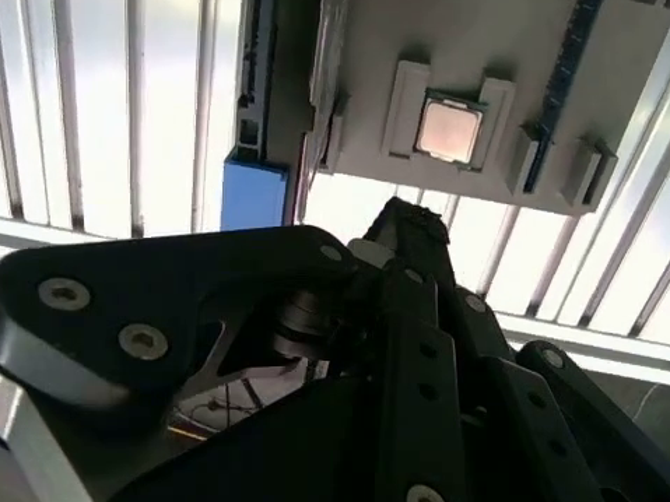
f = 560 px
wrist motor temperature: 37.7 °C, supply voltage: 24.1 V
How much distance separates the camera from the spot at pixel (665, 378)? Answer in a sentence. I'd say 406 mm.
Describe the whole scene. A black robot gripper with visible bolts reaches over a bright, ridged metal surface. Beyond it is a grey plate with raised holders, one with a shiny-topped chip and another with a long dark strip. A blue block sits to the left of the plate, and some cables can be seen below, behind the gripper.
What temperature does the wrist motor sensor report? The wrist motor temperature is 37.7 °C.
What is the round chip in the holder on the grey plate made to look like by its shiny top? The chip isn't round; it is square, with a shiny metallic top.
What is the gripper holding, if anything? Nothing that can be seen
